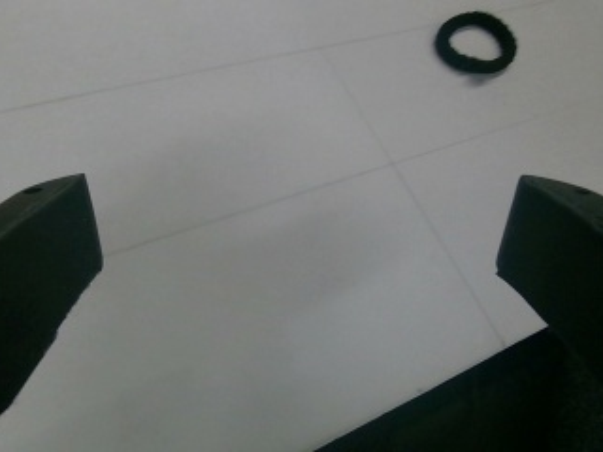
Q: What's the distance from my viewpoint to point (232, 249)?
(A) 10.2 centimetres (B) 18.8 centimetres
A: B
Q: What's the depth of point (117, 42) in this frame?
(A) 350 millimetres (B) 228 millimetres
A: B
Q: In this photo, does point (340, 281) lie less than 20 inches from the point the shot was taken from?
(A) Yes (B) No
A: A
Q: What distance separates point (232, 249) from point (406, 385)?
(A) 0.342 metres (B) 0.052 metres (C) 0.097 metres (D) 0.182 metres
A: C
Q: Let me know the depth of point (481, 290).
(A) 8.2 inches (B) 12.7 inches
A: A
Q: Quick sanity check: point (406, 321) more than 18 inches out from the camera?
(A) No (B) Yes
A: A
